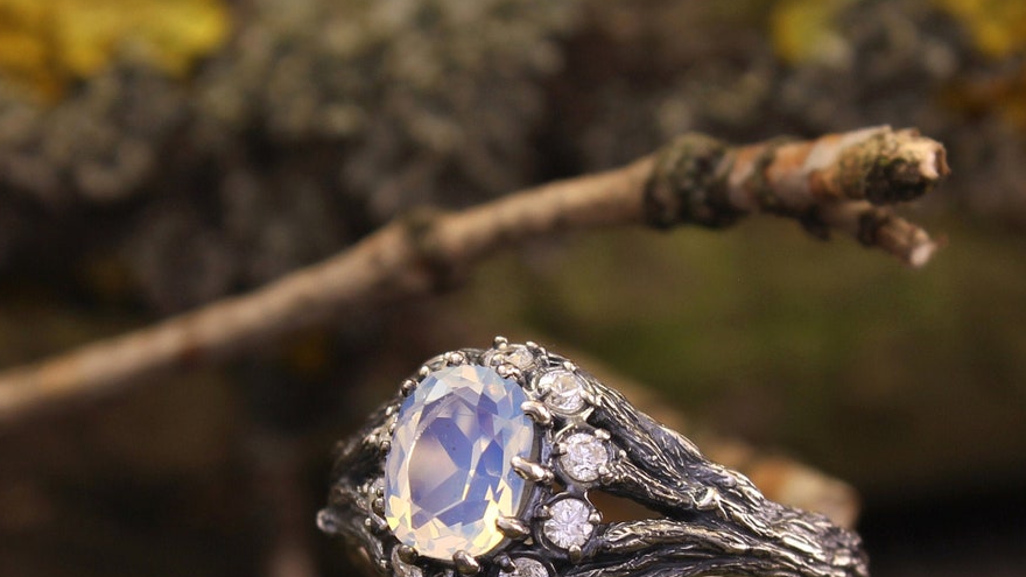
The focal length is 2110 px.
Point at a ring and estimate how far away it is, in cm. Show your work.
Position in the image: (538, 484)
Edges: (337, 457), (865, 557)
Span in pixels = sqrt((865 - 337)**2 + (557 - 457)**2) = 537 px
True span ~ 2.1 cm
Distance from the camera = focal length * true span / span in pixels = 2110 * 2.1 / 537 = 8.3 cm
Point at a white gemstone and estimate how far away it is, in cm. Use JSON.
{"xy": [456, 462], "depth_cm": 8.3}
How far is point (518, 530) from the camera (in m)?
0.082
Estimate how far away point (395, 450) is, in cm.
8.4
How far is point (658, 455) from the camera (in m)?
0.086
